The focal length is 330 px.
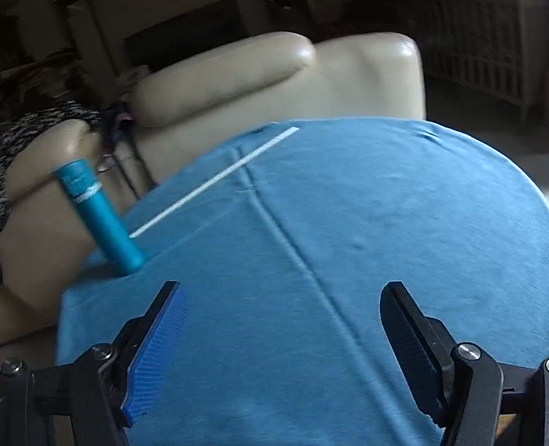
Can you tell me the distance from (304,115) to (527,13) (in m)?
1.539

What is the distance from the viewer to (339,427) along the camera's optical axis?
267 mm

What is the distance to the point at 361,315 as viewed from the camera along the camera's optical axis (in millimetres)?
364

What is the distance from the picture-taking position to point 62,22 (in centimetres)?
317.6

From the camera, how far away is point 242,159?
0.783 metres

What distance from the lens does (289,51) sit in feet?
2.555

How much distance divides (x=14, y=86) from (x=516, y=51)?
163.63 inches

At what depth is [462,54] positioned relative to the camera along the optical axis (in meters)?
1.746

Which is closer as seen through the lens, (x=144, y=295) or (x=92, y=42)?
(x=144, y=295)

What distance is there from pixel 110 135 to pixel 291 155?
0.513 metres

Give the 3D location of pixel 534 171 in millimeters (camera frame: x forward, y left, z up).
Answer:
(1252, -1308, 232)

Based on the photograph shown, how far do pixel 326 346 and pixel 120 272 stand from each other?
0.391m

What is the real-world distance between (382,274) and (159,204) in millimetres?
526

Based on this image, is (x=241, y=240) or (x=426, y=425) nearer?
(x=426, y=425)

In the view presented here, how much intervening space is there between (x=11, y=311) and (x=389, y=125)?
1.592m

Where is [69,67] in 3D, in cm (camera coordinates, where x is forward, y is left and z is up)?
(299.0, 244.6, 178.6)

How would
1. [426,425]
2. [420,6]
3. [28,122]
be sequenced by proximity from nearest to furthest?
[426,425], [28,122], [420,6]

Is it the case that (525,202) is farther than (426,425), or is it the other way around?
(525,202)

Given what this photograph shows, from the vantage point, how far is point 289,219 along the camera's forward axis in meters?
0.548

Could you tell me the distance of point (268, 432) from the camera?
28.1cm

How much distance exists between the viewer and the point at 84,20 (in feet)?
10.825

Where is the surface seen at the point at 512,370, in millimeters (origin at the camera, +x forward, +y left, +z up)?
(68, -67, -44)

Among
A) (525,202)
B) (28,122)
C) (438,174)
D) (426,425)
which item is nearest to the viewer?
(426,425)
